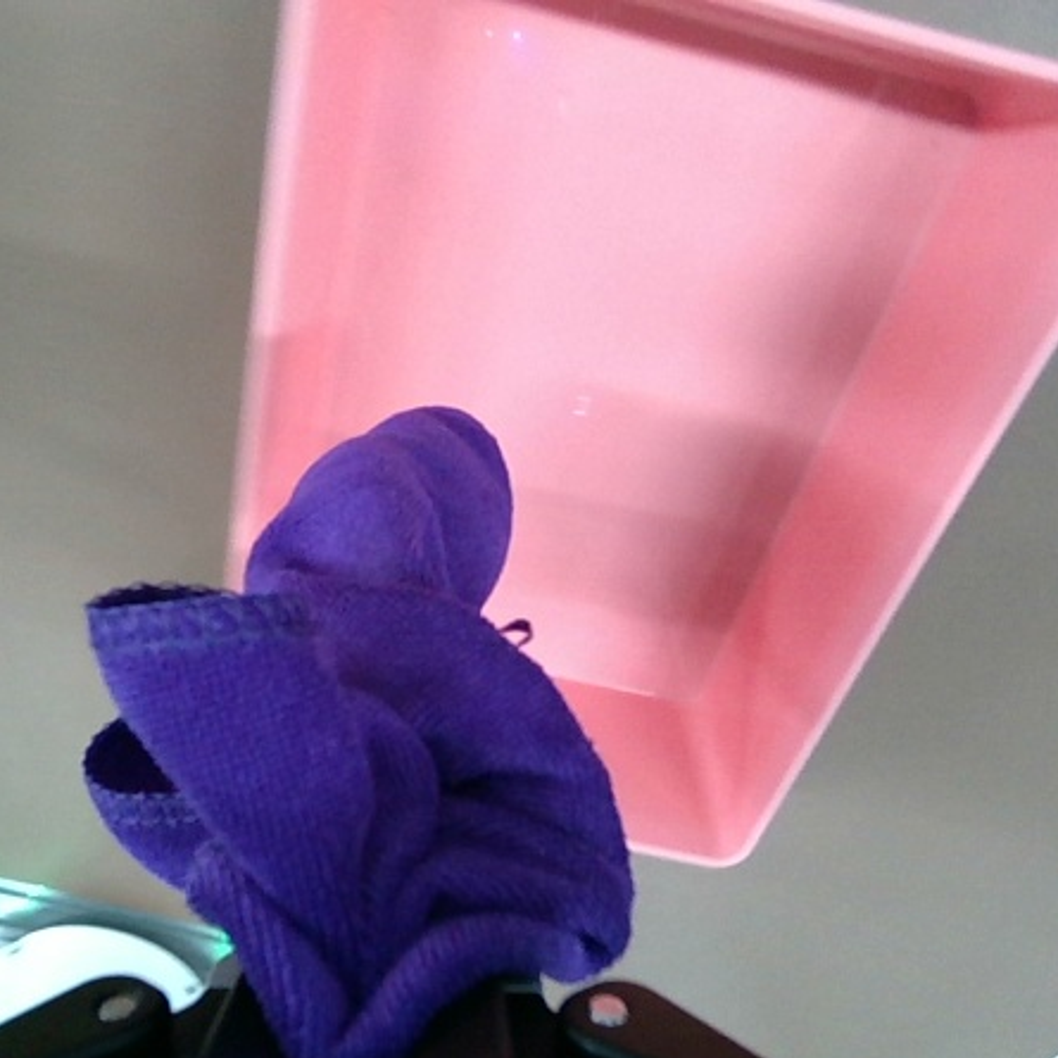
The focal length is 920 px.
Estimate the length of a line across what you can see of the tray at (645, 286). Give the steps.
Real span ~ 25.0 cm
Edges: (275, 91), (957, 506)
Span in pixels = sqrt((957 - 275)**2 + (506 - 91)**2) = 798 px
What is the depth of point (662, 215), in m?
0.354
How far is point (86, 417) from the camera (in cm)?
42.0
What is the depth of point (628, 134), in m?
0.340
